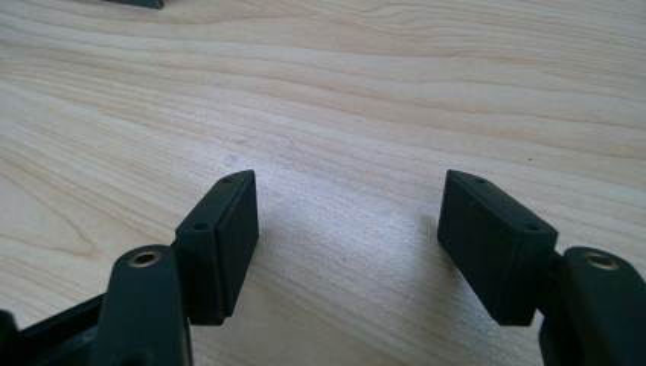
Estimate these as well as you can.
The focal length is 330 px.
Q: How do point (x=514, y=44) and point (x=622, y=215) compare, which is closer to the camera? Use a full sentence.
A: Looking at point (x=514, y=44) and point (x=622, y=215), what sits nearer the lens is point (x=622, y=215).
Q: Estimate the camera's range to point (x=425, y=87). Round it. Use a full sentence.
A: Along the camera's viewing axis, point (x=425, y=87) is 14 cm out.
Q: From where this photo was taken, how far away is point (x=460, y=44)? Round it. Use a full sentence.
A: The scene depth at point (x=460, y=44) is 15 cm.
Q: Along the viewing direction, how far away is point (x=156, y=116)? Round it. Use a full sentence.
A: Seen from the camera, point (x=156, y=116) lies at a depth of 13 cm.
